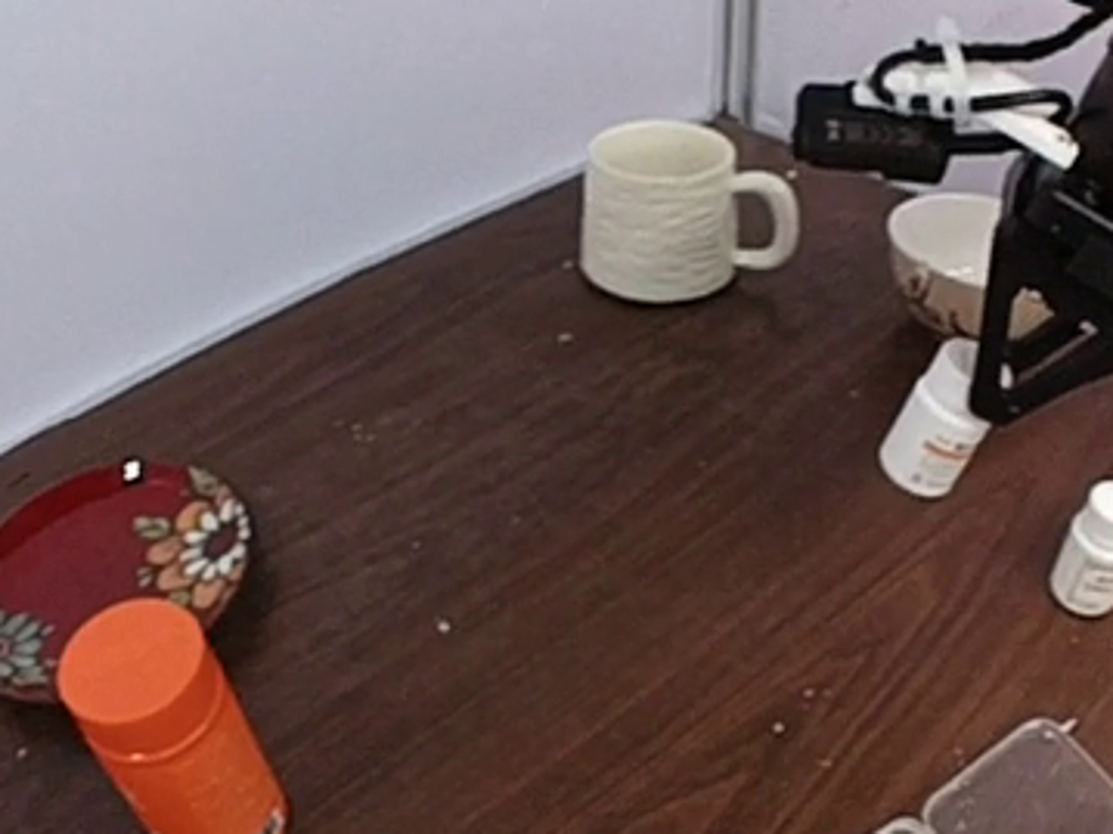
Which way, left or right, should the view swing so the shot moves off the mug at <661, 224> and onto the small white bottle at <1102, 556>?
Answer: right
If the image were spun half a turn in its own plane, would the mug lie to the left or right of the orange bottle at <144, 683>?
Answer: left
With a barrier placed midway between the orange bottle at <144, 683> and the small white bottle at <1102, 556>, which side of it in the image, right or left, would the arm reach to grab the orange bottle at <144, 683>?
Answer: left
To crop the mug out of the photo while keeping the orange bottle at <144, 683>, which edge should you trim from: bottom or top?
Answer: top
